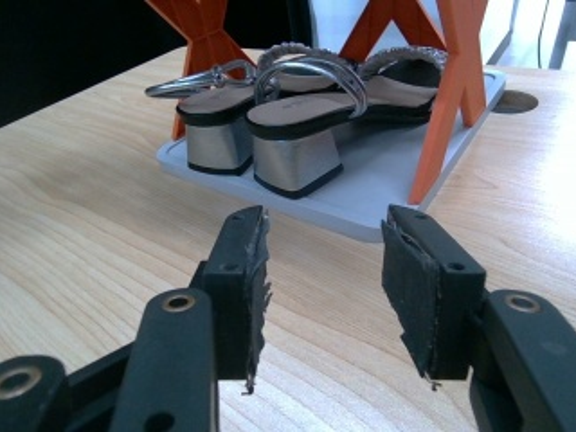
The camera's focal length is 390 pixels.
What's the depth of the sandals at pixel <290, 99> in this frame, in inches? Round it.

roughly 11 in

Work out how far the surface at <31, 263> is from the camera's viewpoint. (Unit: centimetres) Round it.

roughly 28 cm

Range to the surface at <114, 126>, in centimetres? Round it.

roughly 45 cm

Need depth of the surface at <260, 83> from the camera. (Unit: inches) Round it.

roughly 11 in

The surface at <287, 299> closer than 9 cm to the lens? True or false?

false

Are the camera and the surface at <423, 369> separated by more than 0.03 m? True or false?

true

